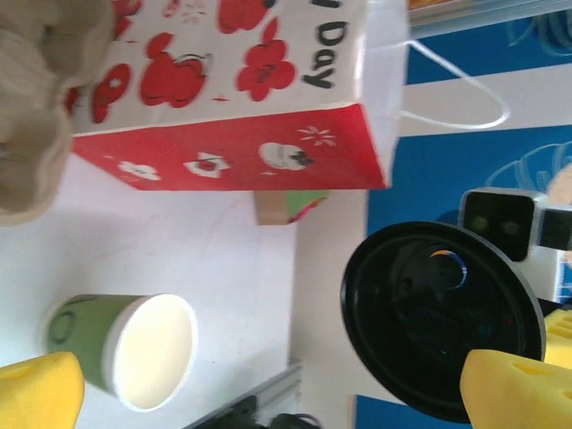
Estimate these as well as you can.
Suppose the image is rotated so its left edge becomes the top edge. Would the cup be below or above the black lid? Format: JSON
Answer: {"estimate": "above"}
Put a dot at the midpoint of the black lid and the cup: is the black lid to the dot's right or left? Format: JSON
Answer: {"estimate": "right"}
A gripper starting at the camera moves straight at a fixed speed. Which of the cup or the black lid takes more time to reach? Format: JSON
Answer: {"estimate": "the cup"}
